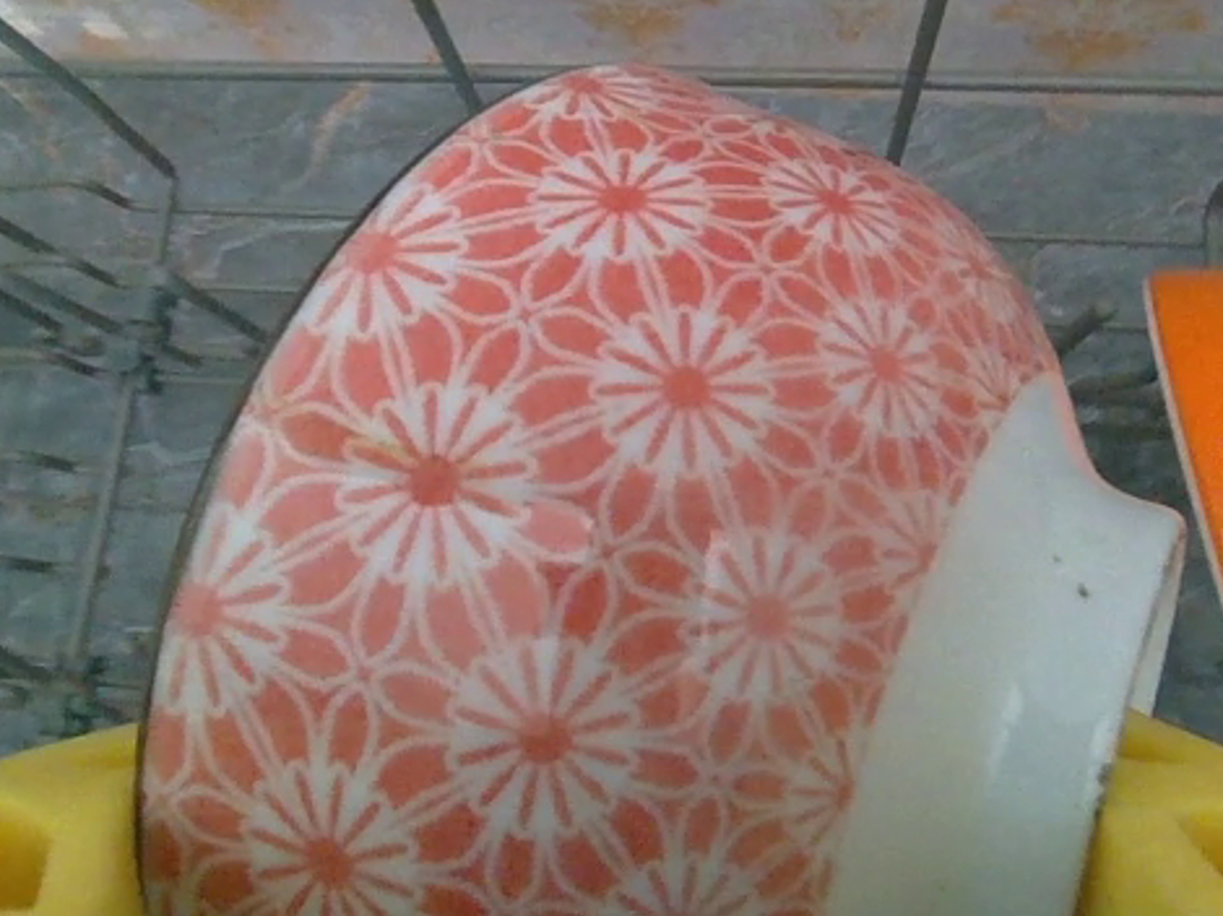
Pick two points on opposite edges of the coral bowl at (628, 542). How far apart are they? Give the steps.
Actual span ≈ 7.4 cm
Opposite edges: (196, 538), (1180, 538)
Span in the image = 1180 - 196 = 984 px
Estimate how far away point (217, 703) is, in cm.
6.8
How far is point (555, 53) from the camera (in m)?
0.36
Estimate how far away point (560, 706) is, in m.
0.07
